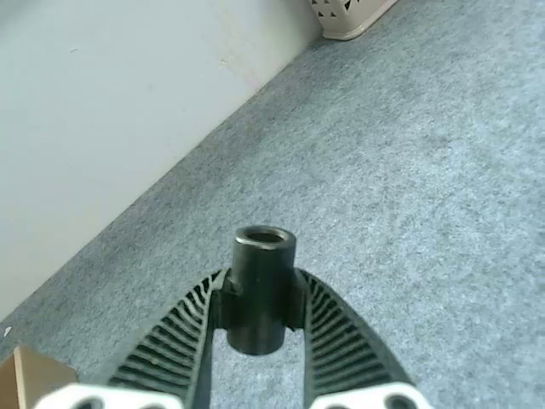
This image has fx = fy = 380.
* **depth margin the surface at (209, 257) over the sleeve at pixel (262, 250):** 211 millimetres
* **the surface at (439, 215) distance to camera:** 230 millimetres
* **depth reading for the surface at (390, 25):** 411 millimetres
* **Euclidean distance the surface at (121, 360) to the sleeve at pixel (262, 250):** 42 millimetres
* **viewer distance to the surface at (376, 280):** 224 millimetres
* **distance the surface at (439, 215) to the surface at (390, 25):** 268 millimetres
